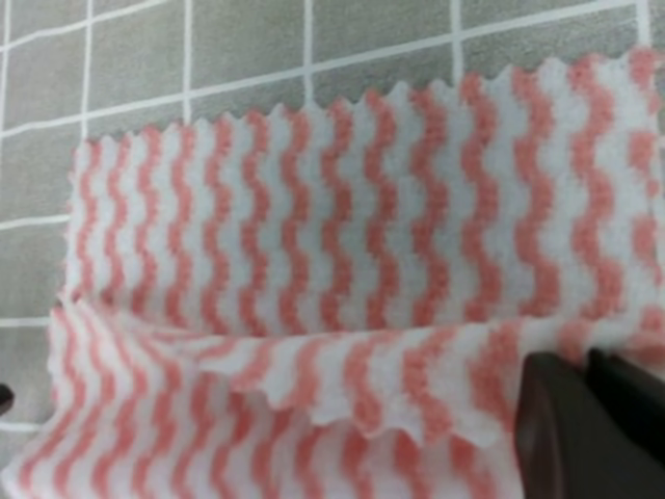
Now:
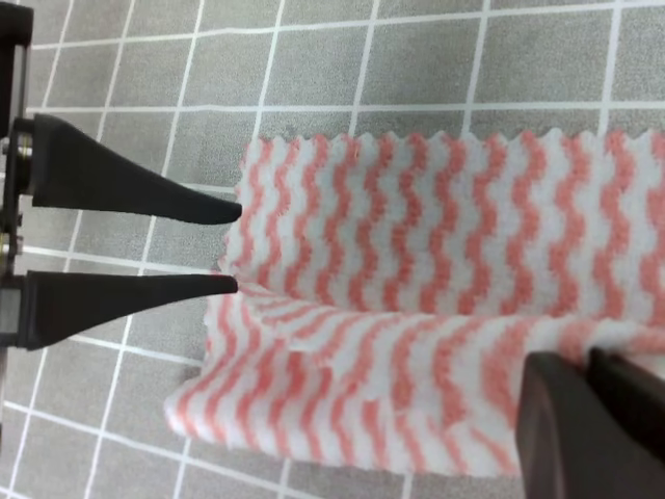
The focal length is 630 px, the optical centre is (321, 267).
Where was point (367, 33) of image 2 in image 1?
[185, 6]
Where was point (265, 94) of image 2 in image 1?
[87, 98]
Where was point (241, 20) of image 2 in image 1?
[52, 20]
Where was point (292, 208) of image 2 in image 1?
[131, 218]
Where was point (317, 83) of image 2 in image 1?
[140, 74]
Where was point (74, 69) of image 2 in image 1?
out of view
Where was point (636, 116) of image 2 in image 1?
[490, 42]
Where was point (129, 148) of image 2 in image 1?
out of view
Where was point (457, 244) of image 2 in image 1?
[315, 231]
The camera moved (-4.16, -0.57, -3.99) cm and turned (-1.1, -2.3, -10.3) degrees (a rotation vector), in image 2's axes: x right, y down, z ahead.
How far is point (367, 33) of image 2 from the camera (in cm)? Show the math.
Match in image 1: (185, 6)
Lens distortion: small
Corrected for the turn = (185, 6) rotated by (1.1, 2.3, 10.3) degrees = (260, -24)
Shift in x = 260 - 367 = -107 px
Pixels from centre = 260 - 321 = -61 px
Depth = (focal length * move right - pixels from centre * move ahead) / shift = (630 * (-4.16) - (-61) * (-3.99)) / (-107) = (-2620.8 - 243.39) / (-107) = -2864.19 / (-107) = 26.8 cm
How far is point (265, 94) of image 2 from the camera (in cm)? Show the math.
Match in image 1: (87, 98)
Lens distortion: small
Corrected for the turn = (87, 98) rotated by (1.1, 2.3, 10.3) degrees = (149, 51)
Shift in x = 149 - 265 = -116 px
Pixels from centre = 149 - 321 = -172 px
Depth = (focal length * move right - pixels from centre * move ahead) / shift = (630 * (-4.16) - (-172) * (-3.99)) / (-116) = (-2620.8 - 686.28) / (-116) = -3307.08 / (-116) = 28.5 cm
